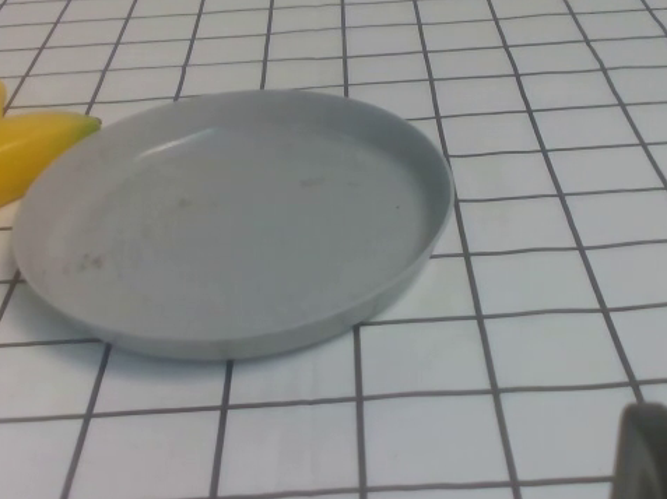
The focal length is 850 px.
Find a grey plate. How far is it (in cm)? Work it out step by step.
Pixel: (232, 215)
Opposite edges: (11, 233), (450, 219)
Size in pixels = √((450 − 11)² + (233 − 219)²) = 439 px
Real size ≈ 18.8 cm
Depth = focal length × real size ÷ size in pixels = 850 × 18.8 ÷ 439 = 36.4 cm
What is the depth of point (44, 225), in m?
0.381
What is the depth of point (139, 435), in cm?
29.8
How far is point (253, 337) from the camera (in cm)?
30.7
